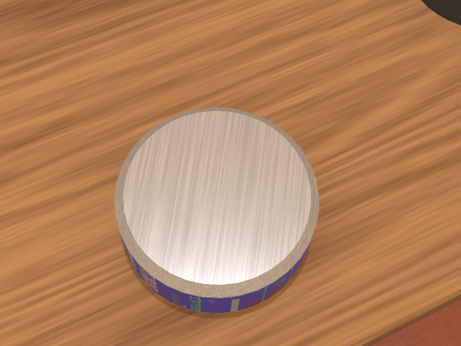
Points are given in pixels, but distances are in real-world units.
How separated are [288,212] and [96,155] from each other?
0.10 m

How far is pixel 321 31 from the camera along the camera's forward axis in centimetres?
36.3

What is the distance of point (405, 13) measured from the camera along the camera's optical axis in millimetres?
370

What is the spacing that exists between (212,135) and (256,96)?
5.7 centimetres

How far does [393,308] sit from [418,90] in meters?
0.11

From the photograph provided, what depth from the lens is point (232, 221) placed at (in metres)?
0.28

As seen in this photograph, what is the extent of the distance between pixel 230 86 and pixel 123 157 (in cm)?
6.4

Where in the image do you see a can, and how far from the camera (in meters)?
(216, 209), 0.283 meters

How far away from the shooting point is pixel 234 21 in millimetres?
364

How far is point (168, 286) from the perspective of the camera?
0.28 m

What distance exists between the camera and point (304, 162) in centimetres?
29.4

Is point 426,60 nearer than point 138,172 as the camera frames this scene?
No

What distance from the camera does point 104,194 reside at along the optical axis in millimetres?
322

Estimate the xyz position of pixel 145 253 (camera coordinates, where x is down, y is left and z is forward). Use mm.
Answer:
(32, 33, 275)

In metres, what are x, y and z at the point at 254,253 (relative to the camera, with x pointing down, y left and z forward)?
(0.032, -0.010, 0.276)

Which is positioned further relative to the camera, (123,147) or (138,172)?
(123,147)

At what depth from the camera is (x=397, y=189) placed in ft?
1.07

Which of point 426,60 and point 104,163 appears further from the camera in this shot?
point 426,60
